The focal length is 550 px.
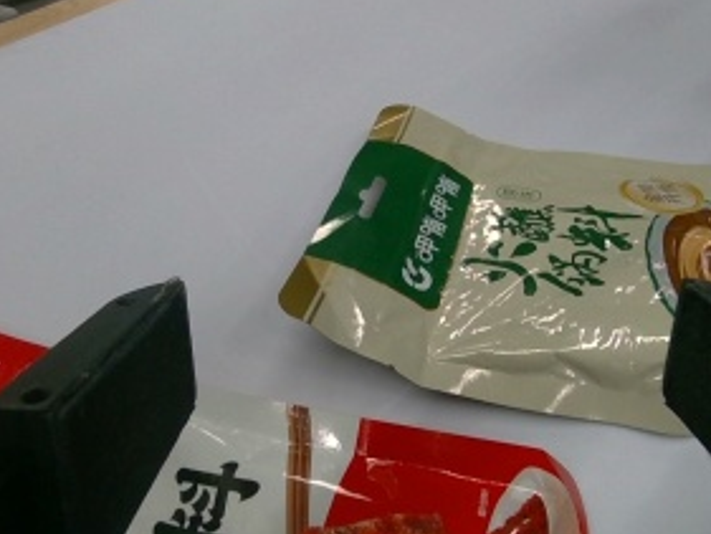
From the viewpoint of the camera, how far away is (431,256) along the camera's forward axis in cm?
19.6

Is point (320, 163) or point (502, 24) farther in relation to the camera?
point (502, 24)

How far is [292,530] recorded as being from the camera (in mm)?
136

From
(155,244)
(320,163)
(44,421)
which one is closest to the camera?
(44,421)

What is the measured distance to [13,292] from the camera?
0.703 feet

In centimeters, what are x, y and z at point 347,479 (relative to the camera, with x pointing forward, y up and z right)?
(14.3, -5.6, -0.2)

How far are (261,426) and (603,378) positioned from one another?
3.98 inches

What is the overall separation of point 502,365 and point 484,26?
22.3 cm

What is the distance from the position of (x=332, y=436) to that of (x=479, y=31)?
9.88 inches

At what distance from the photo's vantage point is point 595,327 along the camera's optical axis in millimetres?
166

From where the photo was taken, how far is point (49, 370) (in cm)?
6.9

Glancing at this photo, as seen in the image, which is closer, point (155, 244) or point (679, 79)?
point (155, 244)

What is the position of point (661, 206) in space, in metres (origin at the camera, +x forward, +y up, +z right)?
(0.197, 0.022, 0.112)

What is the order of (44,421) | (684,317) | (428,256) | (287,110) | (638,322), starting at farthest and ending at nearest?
(287,110), (428,256), (638,322), (684,317), (44,421)

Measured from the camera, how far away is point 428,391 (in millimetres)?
172

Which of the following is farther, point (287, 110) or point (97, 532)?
point (287, 110)

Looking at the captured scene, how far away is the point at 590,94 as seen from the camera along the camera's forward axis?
0.26 m

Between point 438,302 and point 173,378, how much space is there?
0.11m

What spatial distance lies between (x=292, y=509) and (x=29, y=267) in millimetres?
154

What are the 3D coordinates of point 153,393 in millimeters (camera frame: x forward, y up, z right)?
(82, -19, -30)

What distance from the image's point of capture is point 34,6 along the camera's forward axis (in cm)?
176.8

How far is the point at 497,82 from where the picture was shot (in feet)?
0.91

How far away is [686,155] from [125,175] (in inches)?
9.77
